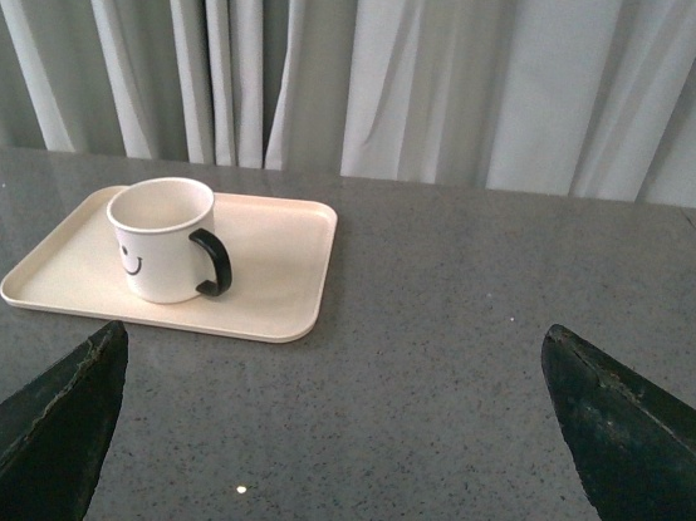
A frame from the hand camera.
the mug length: 12.2cm
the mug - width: 8.7cm
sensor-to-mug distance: 42.9cm
